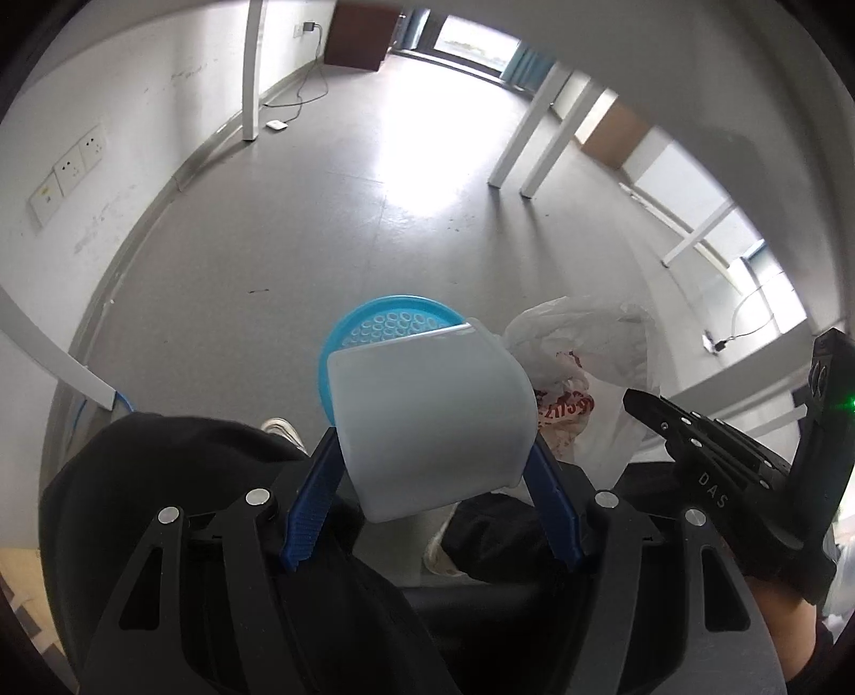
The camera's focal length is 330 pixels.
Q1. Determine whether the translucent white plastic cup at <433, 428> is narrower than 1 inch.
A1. No.

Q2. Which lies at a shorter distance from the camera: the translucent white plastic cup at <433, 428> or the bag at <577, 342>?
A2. translucent white plastic cup

